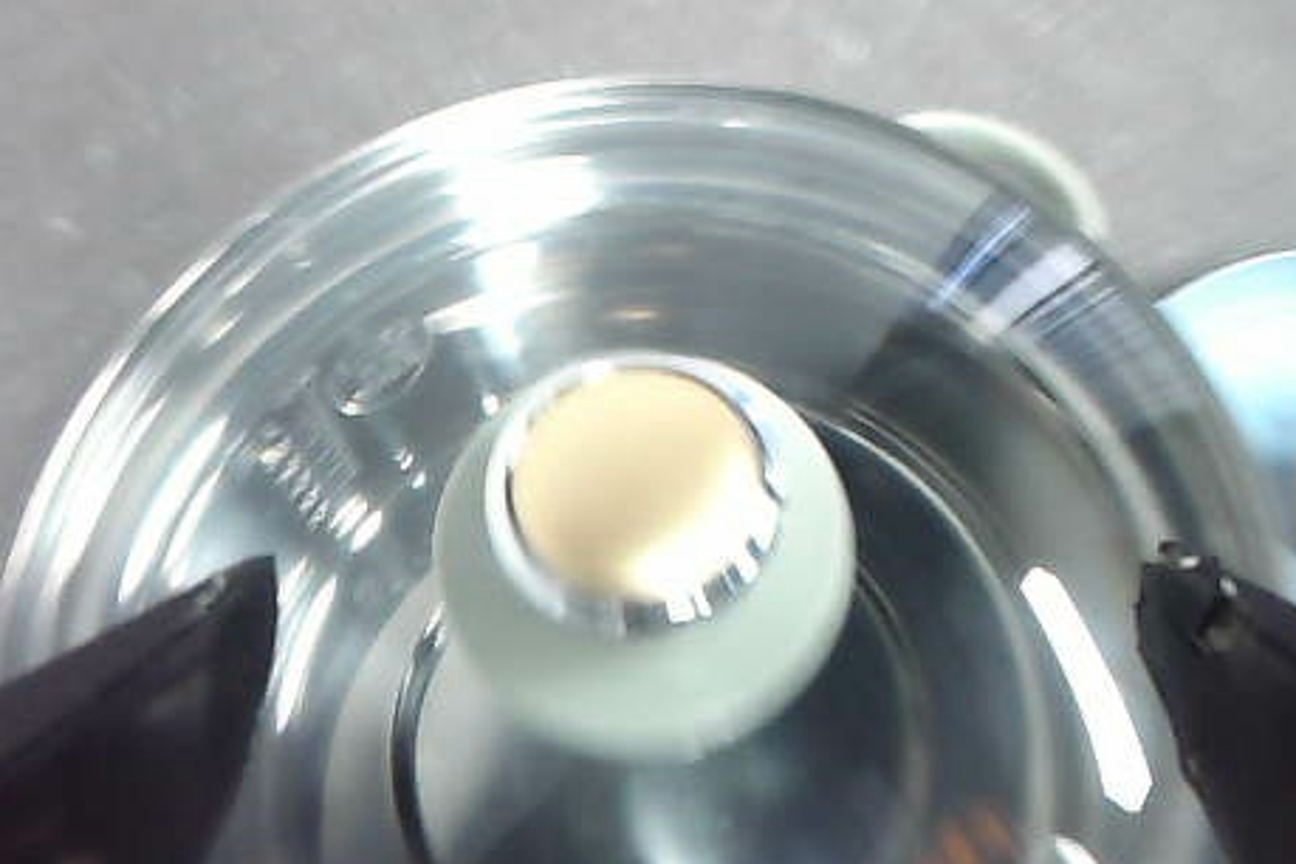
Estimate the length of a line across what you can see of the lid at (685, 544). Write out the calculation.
Actual size ≈ 25.5 cm
Opposite edges: (18, 544), (1269, 544)
Size in pixels = 1269 - 18 = 1251 px
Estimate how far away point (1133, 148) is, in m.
0.474
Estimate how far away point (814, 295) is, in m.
0.306
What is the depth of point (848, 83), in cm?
49.0
